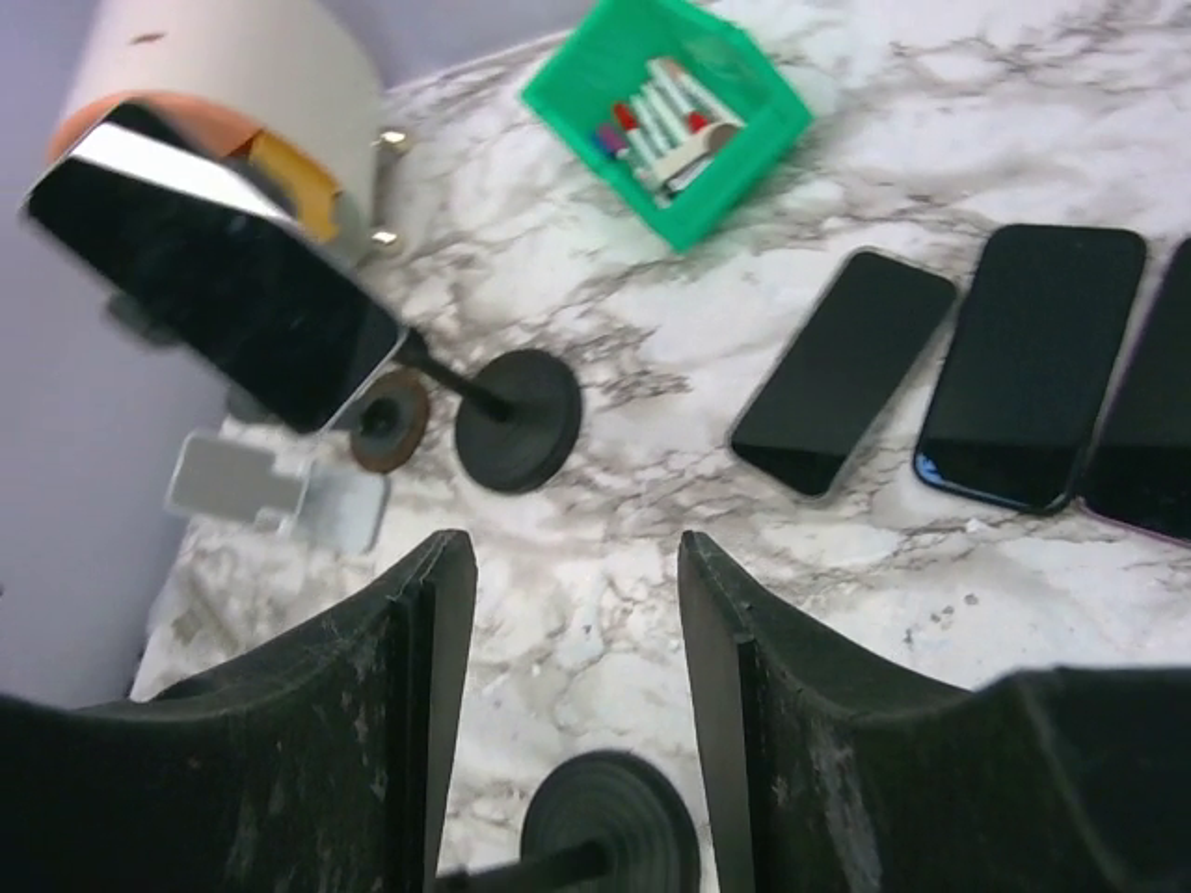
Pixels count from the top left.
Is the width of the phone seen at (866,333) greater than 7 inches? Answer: No.
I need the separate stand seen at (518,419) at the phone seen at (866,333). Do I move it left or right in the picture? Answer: right
